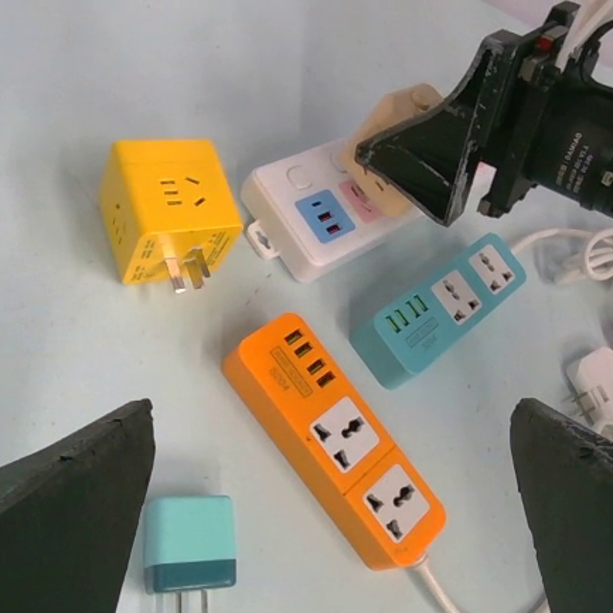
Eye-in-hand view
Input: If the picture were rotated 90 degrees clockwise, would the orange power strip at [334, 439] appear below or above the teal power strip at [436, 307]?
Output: above
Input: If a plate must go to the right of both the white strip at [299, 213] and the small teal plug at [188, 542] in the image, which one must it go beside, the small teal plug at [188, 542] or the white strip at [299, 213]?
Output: the white strip
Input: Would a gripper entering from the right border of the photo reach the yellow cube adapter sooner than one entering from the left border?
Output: no
